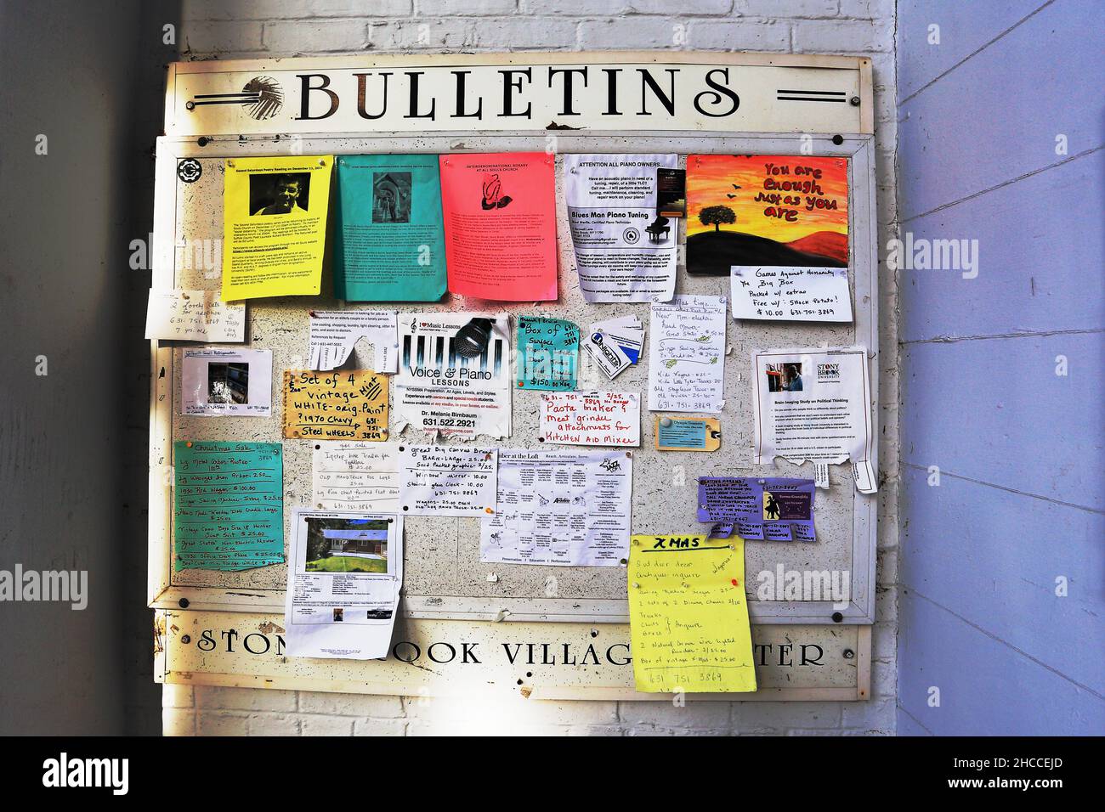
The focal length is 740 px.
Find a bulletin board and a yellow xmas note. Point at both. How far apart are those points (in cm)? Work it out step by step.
Bulletin board: pixel (656, 473), depth ≈ 136.6 cm
Yellow xmas note: pixel (689, 614), depth ≈ 135.0 cm
Offset in the image plane ≈ 26.5 cm
Depth offset = 136.6 − 135.0 = 1.6 cm
Straight-line distance = √(offset in the image plane² + depth offset²) = √(26.5² + 1.6²) = 26.5 cm
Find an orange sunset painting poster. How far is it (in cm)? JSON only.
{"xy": [766, 211], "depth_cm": 134.0}
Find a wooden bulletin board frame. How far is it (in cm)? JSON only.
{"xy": [524, 143], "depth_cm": 135.6}
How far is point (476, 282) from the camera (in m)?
1.355
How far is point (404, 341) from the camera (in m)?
1.370
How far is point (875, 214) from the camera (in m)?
1.352
